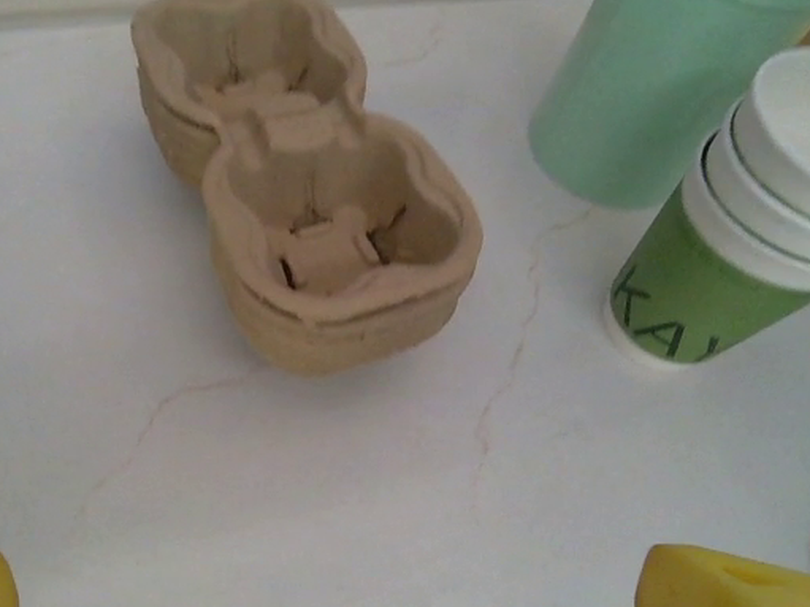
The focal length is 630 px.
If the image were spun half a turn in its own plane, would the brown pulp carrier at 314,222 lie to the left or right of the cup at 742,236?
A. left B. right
B. right
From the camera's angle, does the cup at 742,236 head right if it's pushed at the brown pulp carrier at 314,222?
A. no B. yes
A. no
